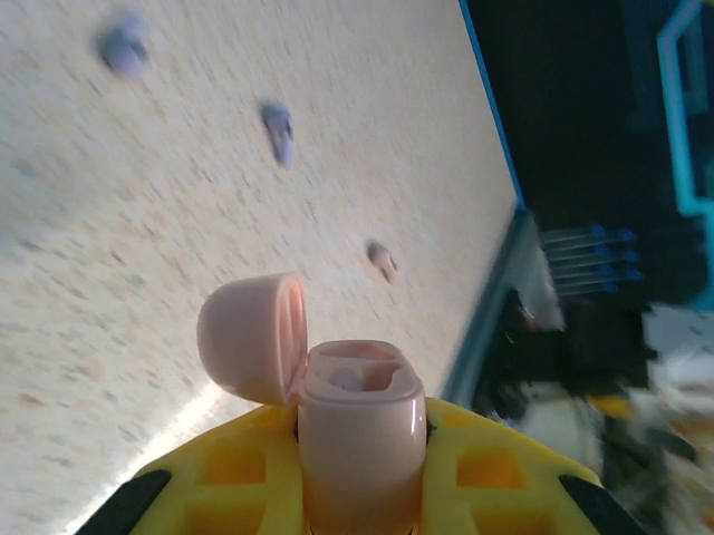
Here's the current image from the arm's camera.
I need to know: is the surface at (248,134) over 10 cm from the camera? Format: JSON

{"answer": true}

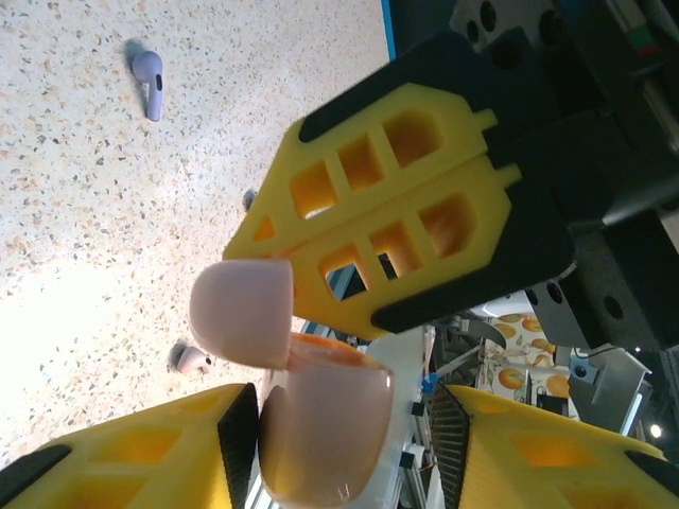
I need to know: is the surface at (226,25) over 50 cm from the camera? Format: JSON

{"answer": false}

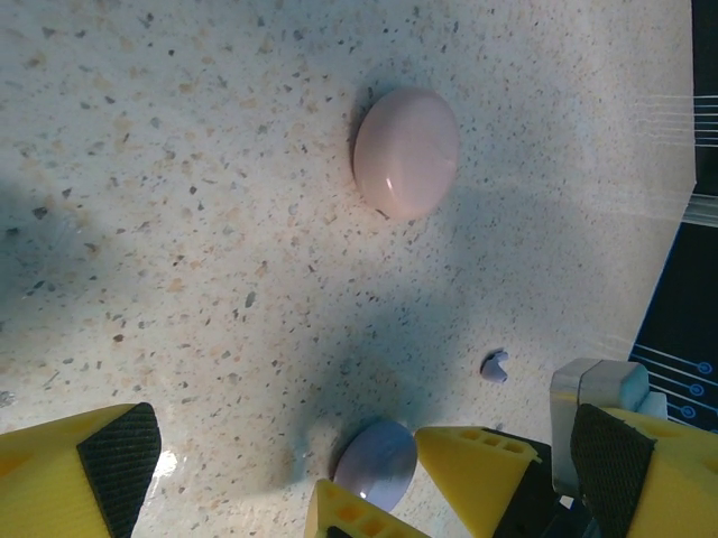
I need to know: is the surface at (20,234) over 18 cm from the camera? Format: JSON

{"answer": false}

